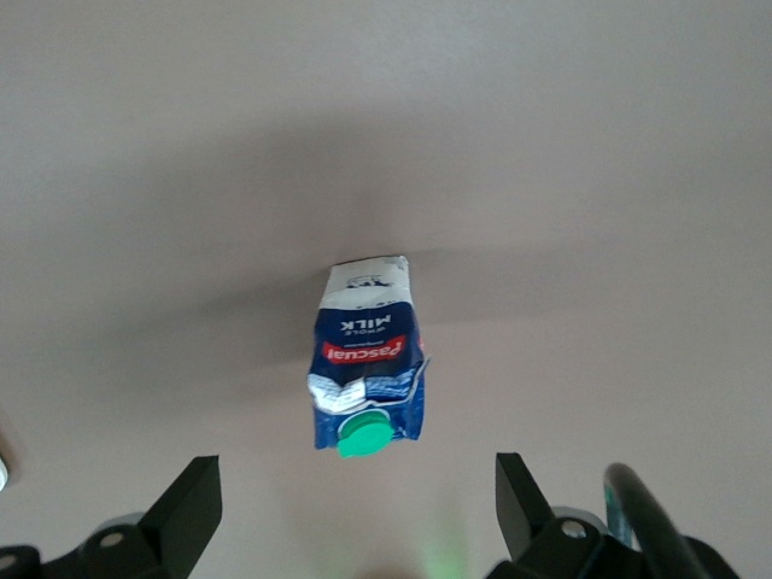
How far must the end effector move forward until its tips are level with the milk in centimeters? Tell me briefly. Looks like 12.6 centimetres.
